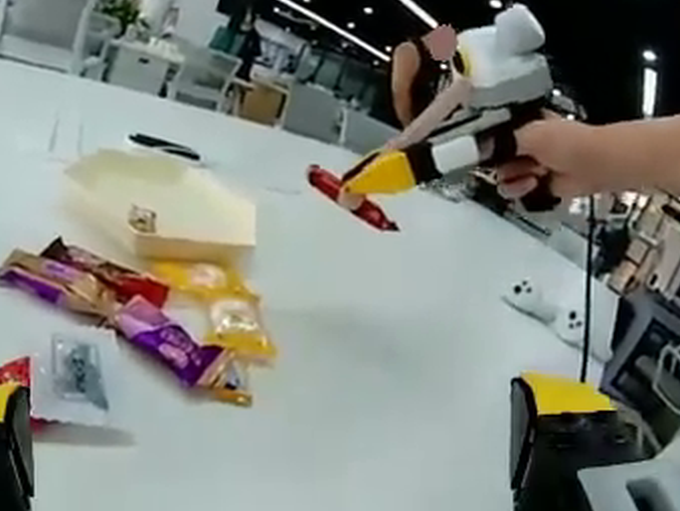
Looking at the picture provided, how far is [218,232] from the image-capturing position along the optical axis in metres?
0.441

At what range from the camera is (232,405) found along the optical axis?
0.807 ft

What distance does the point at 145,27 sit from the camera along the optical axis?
10.288 ft

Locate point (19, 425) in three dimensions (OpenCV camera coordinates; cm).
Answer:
(-7.4, 4.6, 7.6)

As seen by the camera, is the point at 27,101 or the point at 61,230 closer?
the point at 61,230

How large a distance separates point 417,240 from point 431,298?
269 millimetres

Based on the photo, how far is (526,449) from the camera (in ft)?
0.277

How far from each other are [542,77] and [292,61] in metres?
5.231

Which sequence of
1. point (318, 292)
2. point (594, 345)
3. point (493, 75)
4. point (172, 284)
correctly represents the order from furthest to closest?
point (594, 345), point (318, 292), point (172, 284), point (493, 75)

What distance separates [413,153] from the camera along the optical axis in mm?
296

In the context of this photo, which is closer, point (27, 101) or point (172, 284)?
point (172, 284)

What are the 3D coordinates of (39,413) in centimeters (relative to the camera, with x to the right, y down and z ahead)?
(-13.1, 8.0, 15.0)

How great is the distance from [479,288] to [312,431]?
1.726 feet

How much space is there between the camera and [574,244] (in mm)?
5070

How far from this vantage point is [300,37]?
4.843 metres

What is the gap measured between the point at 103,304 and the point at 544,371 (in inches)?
20.30

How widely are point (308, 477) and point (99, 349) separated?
0.142 metres

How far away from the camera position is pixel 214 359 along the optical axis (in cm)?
25.5

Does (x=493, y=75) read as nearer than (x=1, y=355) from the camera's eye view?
No

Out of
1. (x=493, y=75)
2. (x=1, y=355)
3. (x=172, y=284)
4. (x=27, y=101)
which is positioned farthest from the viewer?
(x=27, y=101)

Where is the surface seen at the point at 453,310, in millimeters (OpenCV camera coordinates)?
(155, 77, 563)

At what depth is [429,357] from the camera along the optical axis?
0.418 metres

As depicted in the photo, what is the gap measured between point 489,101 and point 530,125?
0.037 metres
